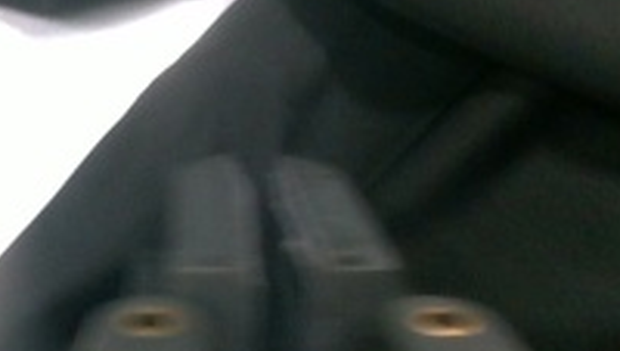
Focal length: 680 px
Distance of pixel (525, 243) from the lens? Answer: 129mm
Which is at a greater distance from the camera, pixel (327, 197) or pixel (469, 237)? Answer: pixel (469, 237)
i need the depth for pixel (265, 153) Answer: 131mm
Does pixel (367, 234) sit beyond the 40mm mark from the camera? Yes or no? Answer: yes
I want to know how far pixel (29, 206) is from the camera. Answer: 103mm
